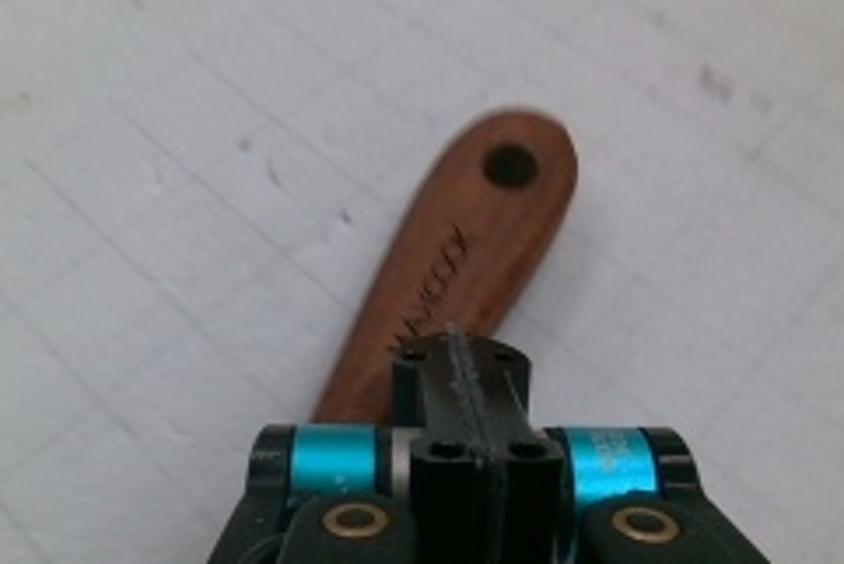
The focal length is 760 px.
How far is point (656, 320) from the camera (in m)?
0.13
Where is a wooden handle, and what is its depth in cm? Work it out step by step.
Location: (460, 260)
Edge pixels: (392, 245), (505, 308)
Span in pixels = √((505 − 392)² + (308 − 245)²) = 129 px
True span ≈ 2.1 cm
Distance from the camera = focal length × true span / span in pixels = 760 × 2.1 / 129 = 12.4 cm
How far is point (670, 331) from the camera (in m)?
0.13
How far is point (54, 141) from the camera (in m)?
0.14
